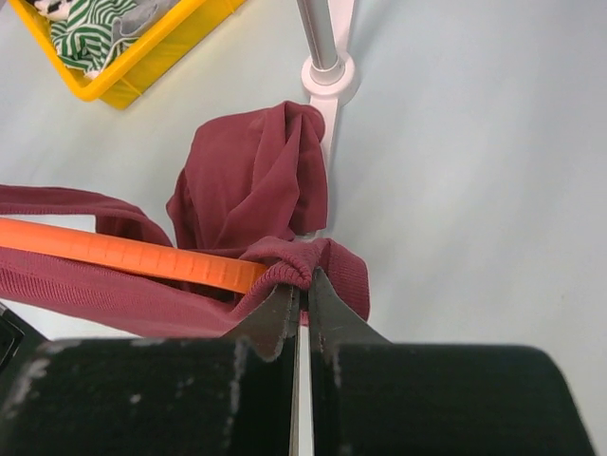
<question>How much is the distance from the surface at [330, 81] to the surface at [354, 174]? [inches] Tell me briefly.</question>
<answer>Best guess: 3.7 inches.</answer>
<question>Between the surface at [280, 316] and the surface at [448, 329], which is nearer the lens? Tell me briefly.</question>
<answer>Should be the surface at [280, 316].</answer>
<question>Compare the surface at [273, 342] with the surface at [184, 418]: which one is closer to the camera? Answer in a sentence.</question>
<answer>It's the surface at [184, 418].</answer>
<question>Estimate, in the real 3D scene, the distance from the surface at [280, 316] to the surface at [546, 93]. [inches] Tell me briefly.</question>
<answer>Looks like 15.0 inches.</answer>
